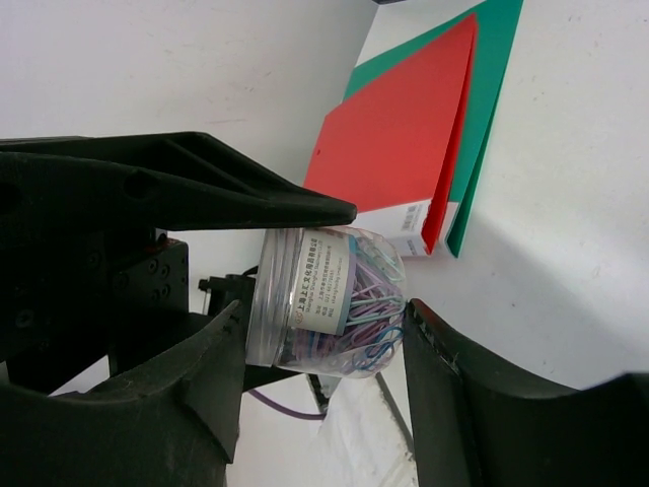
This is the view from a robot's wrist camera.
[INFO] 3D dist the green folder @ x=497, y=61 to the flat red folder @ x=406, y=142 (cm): 11
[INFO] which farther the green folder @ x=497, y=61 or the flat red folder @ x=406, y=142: flat red folder
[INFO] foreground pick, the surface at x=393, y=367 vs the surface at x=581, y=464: surface at x=581, y=464
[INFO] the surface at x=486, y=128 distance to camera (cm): 34
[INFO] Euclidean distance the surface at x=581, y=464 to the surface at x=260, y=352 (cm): 11
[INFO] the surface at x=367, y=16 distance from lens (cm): 68
